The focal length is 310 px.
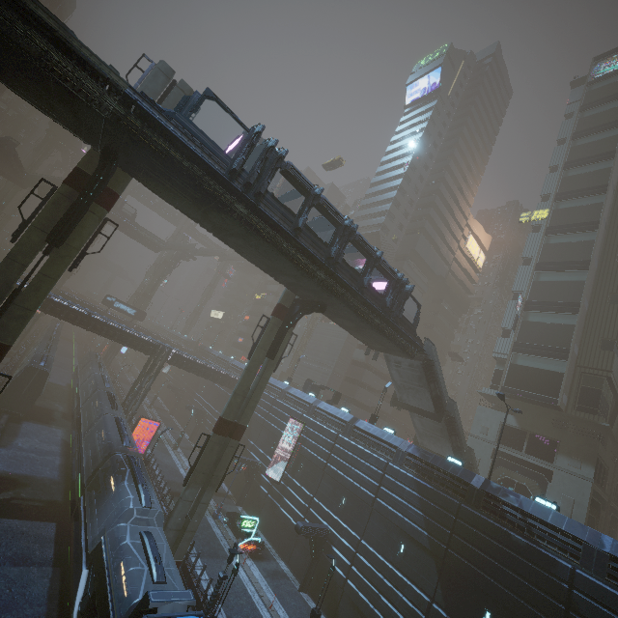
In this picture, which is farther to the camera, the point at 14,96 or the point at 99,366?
the point at 14,96

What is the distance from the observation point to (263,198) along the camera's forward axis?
617 inches

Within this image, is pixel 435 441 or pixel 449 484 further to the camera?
pixel 435 441

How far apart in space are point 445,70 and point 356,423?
7437 cm

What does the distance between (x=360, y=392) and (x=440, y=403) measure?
75.5 ft

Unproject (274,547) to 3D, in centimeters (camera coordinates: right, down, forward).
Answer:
(-326, 2272, 2938)

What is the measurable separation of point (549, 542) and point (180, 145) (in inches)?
1105

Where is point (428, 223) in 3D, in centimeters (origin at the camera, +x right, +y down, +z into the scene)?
(2229, -1597, 5775)

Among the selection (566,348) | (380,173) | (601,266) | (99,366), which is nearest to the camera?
(566,348)

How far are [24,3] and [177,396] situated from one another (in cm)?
5780

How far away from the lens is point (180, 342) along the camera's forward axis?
77.4 meters

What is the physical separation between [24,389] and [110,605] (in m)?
29.2

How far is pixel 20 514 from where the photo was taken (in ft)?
68.4

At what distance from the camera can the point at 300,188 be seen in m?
16.7

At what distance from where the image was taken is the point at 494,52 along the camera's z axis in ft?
226

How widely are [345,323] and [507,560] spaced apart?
17.2m

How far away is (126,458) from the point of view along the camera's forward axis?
2133cm

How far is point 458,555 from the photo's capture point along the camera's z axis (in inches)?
769

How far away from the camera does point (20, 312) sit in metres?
14.6

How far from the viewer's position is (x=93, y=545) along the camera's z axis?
17500 mm

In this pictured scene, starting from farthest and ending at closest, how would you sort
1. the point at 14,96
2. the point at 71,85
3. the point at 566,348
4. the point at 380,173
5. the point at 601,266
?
1. the point at 14,96
2. the point at 380,173
3. the point at 601,266
4. the point at 566,348
5. the point at 71,85

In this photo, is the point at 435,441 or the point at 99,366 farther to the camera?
the point at 99,366

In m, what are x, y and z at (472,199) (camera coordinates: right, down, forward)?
(35.59, -23.83, 67.19)
